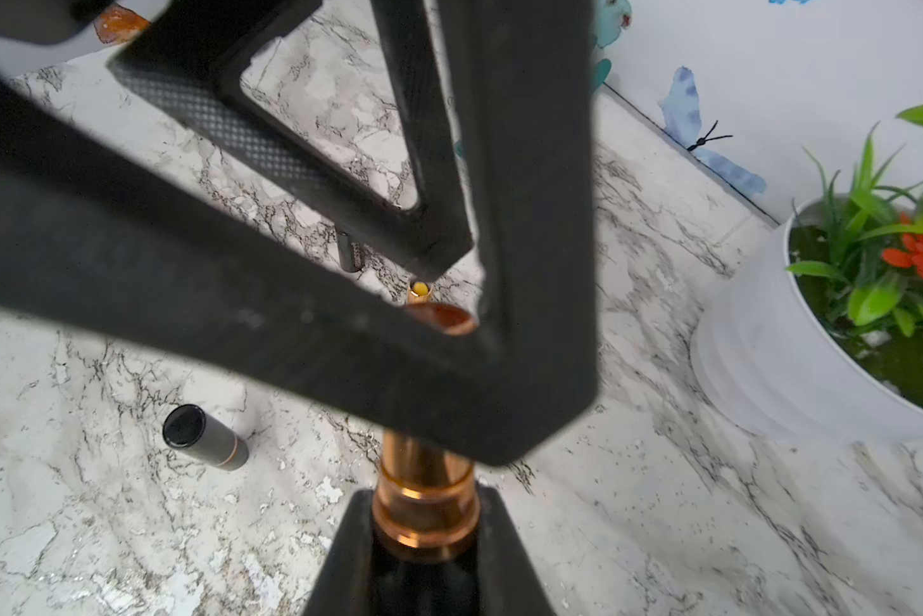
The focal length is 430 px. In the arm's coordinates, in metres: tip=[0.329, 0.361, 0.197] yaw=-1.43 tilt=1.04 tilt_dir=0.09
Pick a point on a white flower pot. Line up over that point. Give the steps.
White flower pot: at (780, 378)
Where the gripper would land: (416, 517)
Offset right in the image ~ 0.211 m
Offset up in the image ~ 0.075 m
Image right, in the arm's axes = (cos(yaw), sin(yaw)) = (cos(-1.43), sin(-1.43)) = (0.140, -0.990)
Image up, in the arm's axes = (-sin(yaw), cos(yaw)) = (0.990, 0.140)
Move = offset right * image right + offset up * image up = 0.211 * (0.140, -0.990) + 0.075 * (0.990, 0.140) = (0.104, -0.198) m
Goal = tip + move = (0.329, 0.361) + (0.104, -0.198) = (0.433, 0.163) m
Distance to move = sqrt(0.104**2 + (-0.198)**2) = 0.224 m
Lined up before the move (within 0.02 m)? 0.224 >= 0.02, so no
